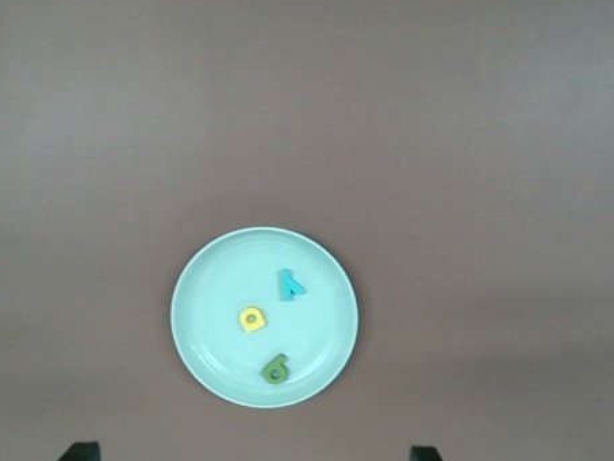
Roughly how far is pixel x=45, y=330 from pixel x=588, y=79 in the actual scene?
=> Straight line: 644 mm.
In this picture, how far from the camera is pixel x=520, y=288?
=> The depth is 570 mm.
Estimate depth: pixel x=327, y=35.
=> Roughly 548 mm from the viewpoint.
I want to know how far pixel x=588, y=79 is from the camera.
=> That's 550 mm.
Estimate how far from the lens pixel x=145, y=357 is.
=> The depth is 581 mm.
